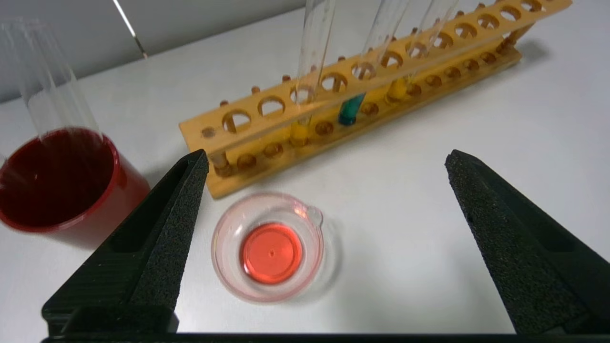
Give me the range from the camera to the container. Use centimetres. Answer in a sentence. The camera is 28.5 centimeters from the container.
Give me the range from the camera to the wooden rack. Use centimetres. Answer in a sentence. The camera is 26.9 centimeters from the wooden rack.
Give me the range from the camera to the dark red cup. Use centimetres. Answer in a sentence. The camera is 24.8 centimeters from the dark red cup.
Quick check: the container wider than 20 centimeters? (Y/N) N
